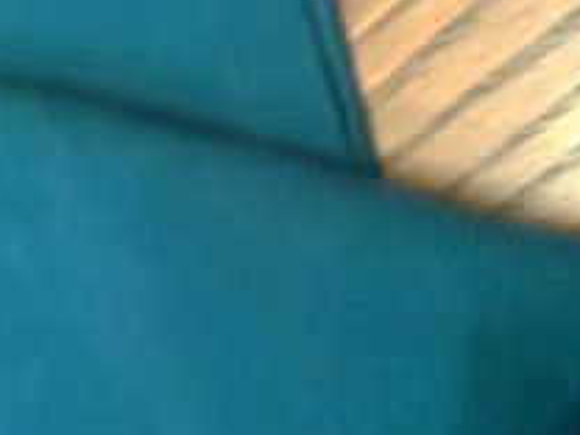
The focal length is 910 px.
what depth is the spot at pixel (372, 391) at
Measure in cm. No need to be exact.
Answer:
16
what depth is the spot at pixel (344, 355) at
Measure in cm. No need to be exact.
Answer:
17
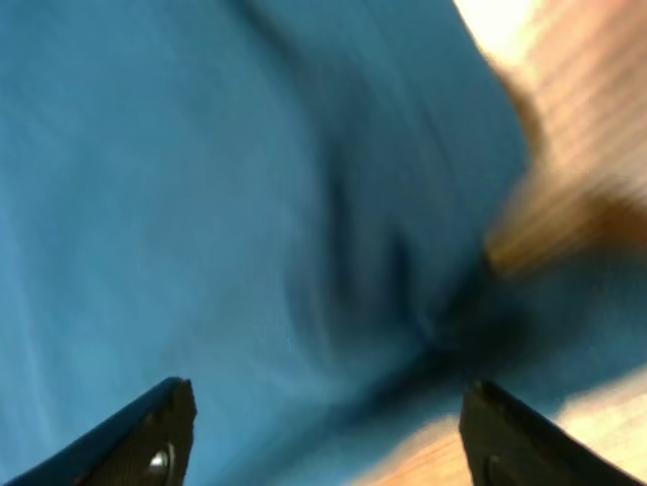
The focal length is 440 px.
what depth is the spot at pixel (119, 396) at
Measure in cm. No need to be exact.
Answer:
24
what depth is the spot at pixel (626, 353) at
Measure in cm. No need to be exact.
Answer:
12
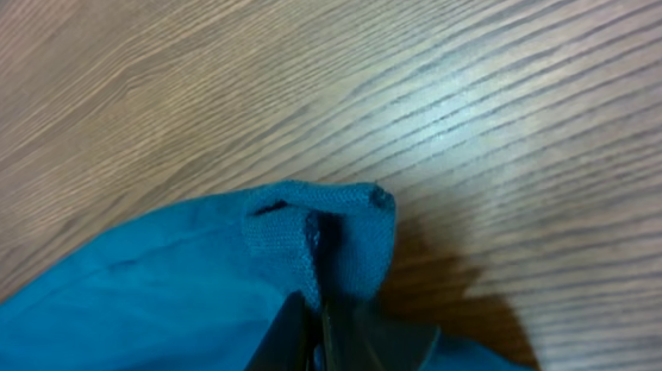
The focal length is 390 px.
what depth is the spot at pixel (625, 325) at
Measure in cm. No need to be exact.
Answer:
21
what depth is the spot at pixel (581, 7) at
Measure in cm. No need to be exact.
Answer:
21
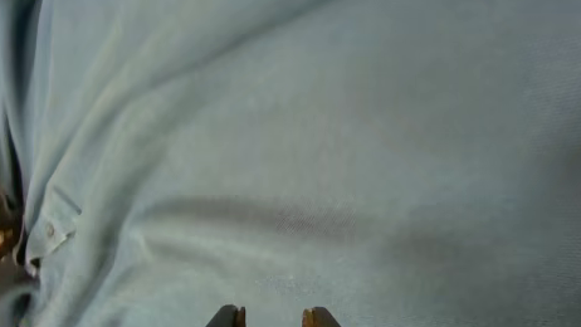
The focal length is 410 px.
what depth is the spot at pixel (309, 66) at
Measure in cm. No need to be exact.
Answer:
16
what depth is the spot at pixel (543, 76) at
Measure in cm. No need to be exact.
Answer:
11
